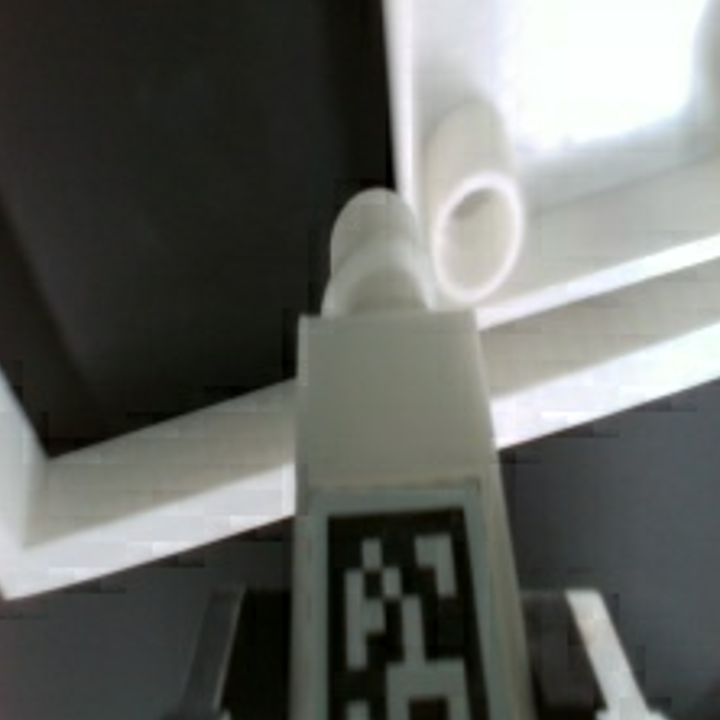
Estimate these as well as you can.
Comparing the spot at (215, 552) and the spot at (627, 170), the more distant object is the spot at (215, 552).
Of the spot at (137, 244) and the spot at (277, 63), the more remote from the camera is the spot at (137, 244).
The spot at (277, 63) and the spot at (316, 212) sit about 4cm from each other.
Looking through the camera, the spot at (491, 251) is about 19cm away.
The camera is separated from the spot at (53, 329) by 23cm.
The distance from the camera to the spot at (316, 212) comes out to 21cm.
